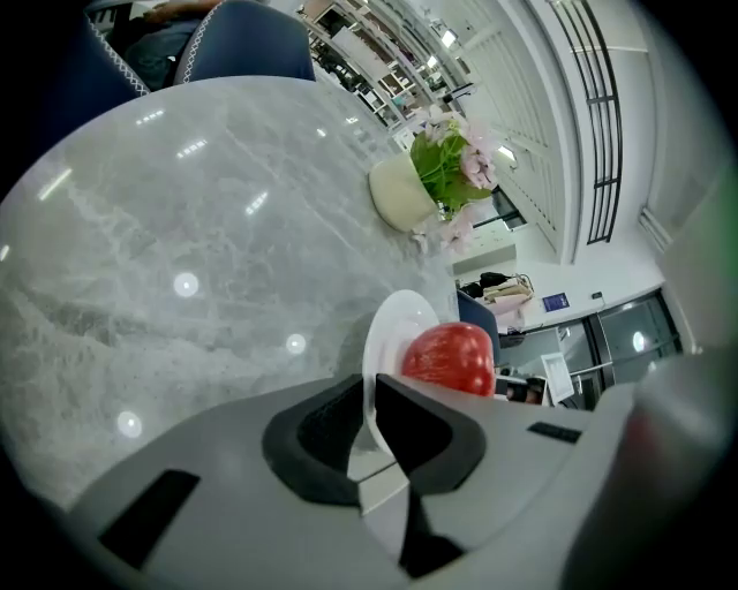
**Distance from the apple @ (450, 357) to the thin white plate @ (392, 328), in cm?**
5.2

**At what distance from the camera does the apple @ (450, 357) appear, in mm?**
120

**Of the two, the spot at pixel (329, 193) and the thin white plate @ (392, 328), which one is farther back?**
spot at pixel (329, 193)

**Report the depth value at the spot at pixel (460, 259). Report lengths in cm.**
357.0

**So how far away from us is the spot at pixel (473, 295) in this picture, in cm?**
302.0

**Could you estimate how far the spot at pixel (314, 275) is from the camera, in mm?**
142

